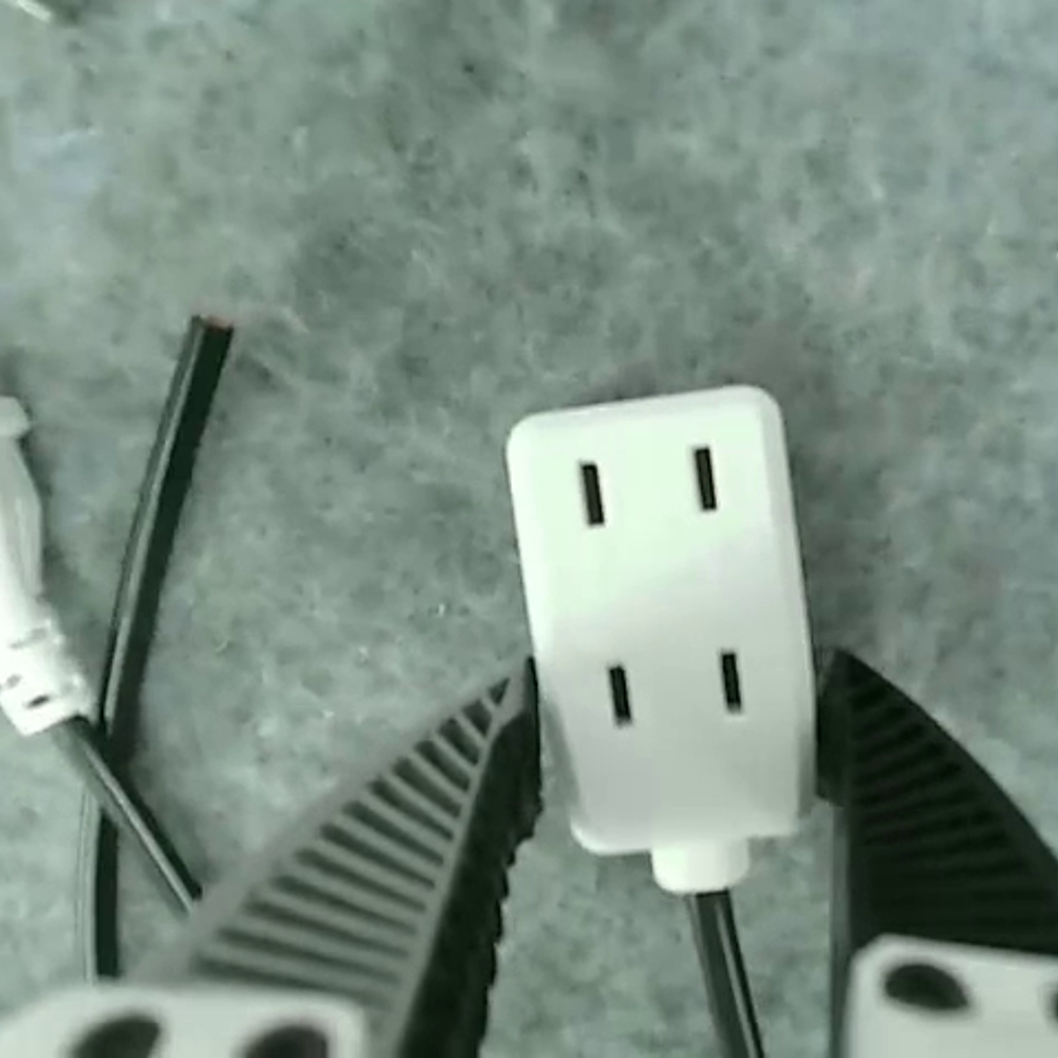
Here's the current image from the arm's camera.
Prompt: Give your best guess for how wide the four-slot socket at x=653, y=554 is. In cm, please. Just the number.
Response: 2.9

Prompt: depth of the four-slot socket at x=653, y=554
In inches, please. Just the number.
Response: 4.1

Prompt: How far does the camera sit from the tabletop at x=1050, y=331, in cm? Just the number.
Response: 12.2

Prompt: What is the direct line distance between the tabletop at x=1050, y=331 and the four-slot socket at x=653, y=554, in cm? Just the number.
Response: 5.9

